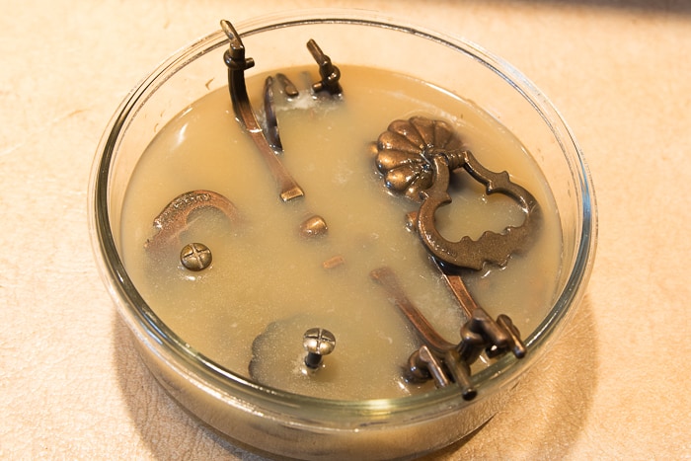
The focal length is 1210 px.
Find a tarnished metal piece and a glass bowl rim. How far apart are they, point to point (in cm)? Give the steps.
Tarnished metal piece: at (249, 115), depth ≈ 38.8 cm
Glass bowl rim: at (286, 399), depth ≈ 31.7 cm
Offset in the image plane ≈ 8.3 cm
Depth offset = 38.8 − 31.7 = 7.1 cm
Total distance = √(offset in the image plane² + depth offset²) = √(8.3² + 7.1²) = 10.9 cm
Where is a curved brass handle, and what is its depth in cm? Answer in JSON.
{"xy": [489, 238], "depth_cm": 36.0}
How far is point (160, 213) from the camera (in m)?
0.364
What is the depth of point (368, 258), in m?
0.359
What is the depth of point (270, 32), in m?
0.410
